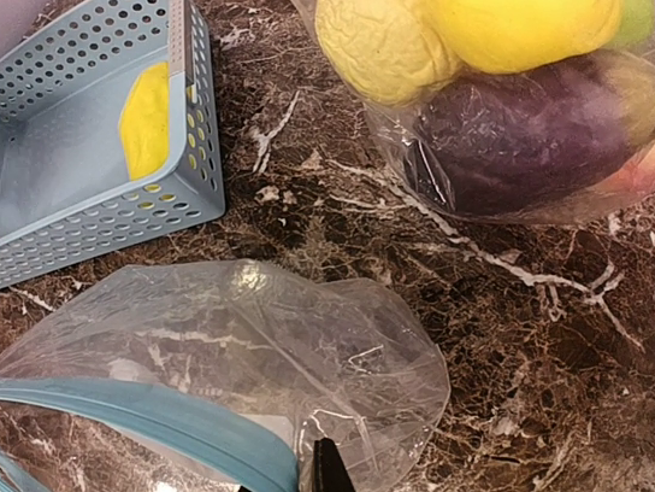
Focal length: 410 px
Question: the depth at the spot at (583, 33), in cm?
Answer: About 10.3 centimeters from the camera.

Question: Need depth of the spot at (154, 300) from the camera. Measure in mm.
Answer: Depth: 251 millimeters.

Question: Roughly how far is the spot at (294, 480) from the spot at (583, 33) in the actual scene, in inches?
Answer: Just about 5.8 inches.

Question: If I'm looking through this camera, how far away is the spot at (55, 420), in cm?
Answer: Roughly 25.0 centimeters.

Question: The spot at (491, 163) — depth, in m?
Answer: Around 0.160 meters.

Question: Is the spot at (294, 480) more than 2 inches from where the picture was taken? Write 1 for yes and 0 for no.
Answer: 1

